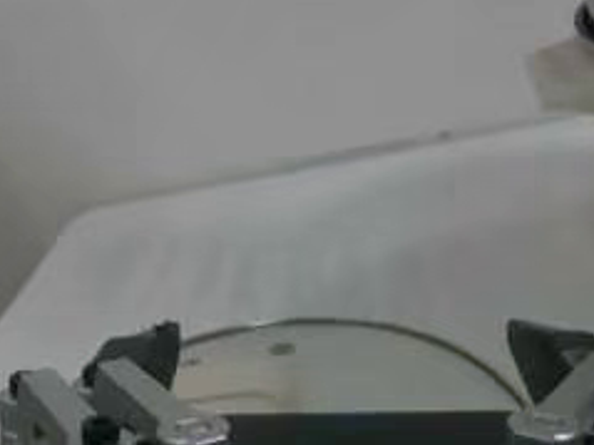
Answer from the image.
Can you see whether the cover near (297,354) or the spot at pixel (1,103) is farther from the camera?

The spot at pixel (1,103)

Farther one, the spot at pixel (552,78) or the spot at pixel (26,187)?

The spot at pixel (26,187)

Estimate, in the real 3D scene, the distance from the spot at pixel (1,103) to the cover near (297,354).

423 millimeters

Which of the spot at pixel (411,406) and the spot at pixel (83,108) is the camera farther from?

The spot at pixel (83,108)

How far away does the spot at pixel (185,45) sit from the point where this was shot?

698 millimeters

